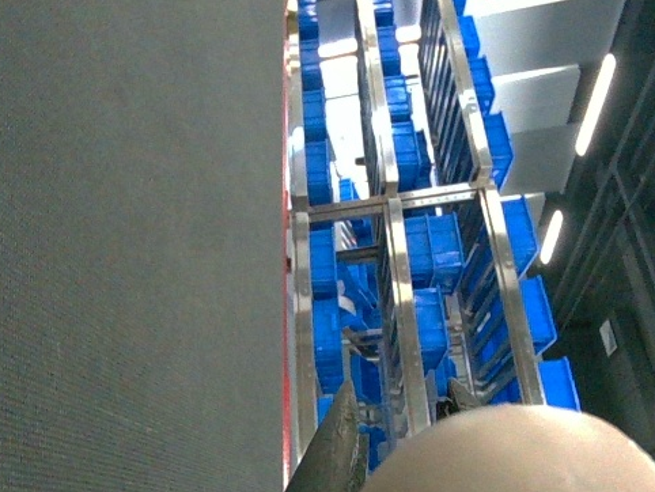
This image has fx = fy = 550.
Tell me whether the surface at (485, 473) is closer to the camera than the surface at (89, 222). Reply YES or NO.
YES
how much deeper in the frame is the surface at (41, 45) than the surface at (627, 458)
About 19 centimeters.
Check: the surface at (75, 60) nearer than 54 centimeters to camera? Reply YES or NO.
YES
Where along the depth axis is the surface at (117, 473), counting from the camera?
Maybe 27 centimeters.
